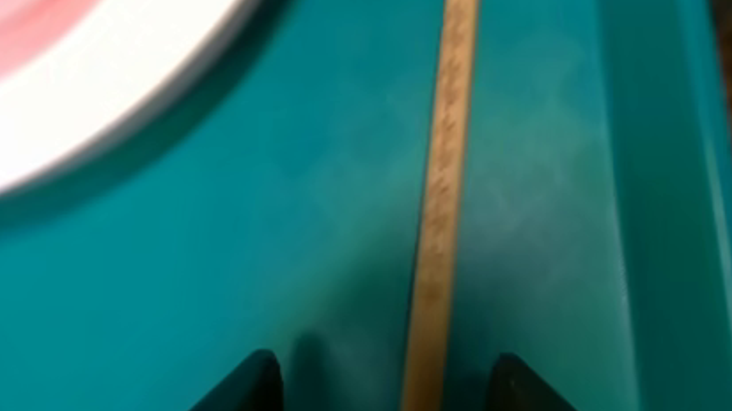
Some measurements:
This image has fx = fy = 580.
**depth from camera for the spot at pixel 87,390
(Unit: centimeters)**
About 12.2 cm.

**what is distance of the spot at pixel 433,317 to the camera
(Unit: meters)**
Approximately 0.114 m.

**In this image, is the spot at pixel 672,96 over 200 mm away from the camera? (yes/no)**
No

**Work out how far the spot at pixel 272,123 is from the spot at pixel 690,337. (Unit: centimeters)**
I get 9.2 cm.

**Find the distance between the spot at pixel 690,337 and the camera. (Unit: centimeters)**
It's roughly 10.1 cm from the lens.

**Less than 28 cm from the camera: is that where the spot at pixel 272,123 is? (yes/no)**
Yes

